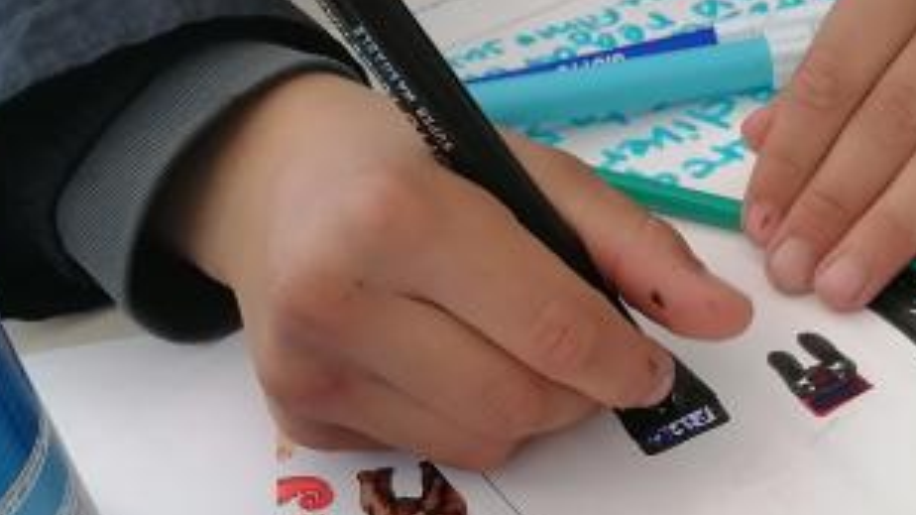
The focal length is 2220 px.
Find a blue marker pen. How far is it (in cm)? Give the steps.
Pixel: (649, 72)
Endpoints: (480, 102), (810, 40)
Span in pixels = sqrt((810 - 480)**2 + (102 - 40)**2) = 336 px
Actual span ~ 7.1 cm
Distance from the camera = focal length * actual span / span in pixels = 2220 * 7.1 / 336 = 46.9 cm
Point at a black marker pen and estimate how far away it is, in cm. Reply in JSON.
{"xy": [411, 66], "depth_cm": 36.1}
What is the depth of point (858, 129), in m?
0.44
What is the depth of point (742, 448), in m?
0.39
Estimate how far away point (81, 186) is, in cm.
42.2
